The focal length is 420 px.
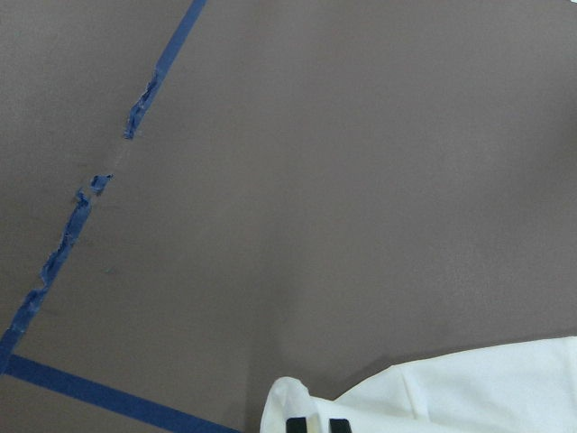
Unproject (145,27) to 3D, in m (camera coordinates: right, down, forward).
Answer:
(-0.104, -0.139, 0.304)

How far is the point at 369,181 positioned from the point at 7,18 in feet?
0.92

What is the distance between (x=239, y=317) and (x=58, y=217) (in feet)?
0.40

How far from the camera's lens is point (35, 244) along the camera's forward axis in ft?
0.78

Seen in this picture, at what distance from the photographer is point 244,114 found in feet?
0.93

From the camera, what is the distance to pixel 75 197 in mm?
251

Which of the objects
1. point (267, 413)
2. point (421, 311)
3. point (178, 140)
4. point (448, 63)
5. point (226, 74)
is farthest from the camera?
point (448, 63)

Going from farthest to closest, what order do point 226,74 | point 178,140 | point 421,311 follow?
1. point 226,74
2. point 178,140
3. point 421,311

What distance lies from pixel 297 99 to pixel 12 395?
0.786 ft

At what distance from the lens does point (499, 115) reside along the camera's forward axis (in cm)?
30.6

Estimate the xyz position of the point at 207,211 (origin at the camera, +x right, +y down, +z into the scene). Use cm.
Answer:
(-4.9, -0.5, 25.5)

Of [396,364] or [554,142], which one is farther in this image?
[554,142]

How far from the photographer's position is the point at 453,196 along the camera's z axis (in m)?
0.28

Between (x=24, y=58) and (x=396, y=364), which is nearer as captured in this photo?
(x=396, y=364)

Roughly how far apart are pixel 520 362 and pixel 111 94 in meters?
0.30

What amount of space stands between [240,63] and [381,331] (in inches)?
8.09

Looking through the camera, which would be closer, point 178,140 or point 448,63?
point 178,140

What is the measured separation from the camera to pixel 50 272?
0.23 metres

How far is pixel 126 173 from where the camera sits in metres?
0.26

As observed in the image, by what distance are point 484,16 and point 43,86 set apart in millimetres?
340

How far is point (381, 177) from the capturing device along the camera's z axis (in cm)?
27.6

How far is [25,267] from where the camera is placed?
9.14 inches

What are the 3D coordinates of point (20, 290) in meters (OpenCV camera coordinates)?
(-0.146, 0.039, 0.228)
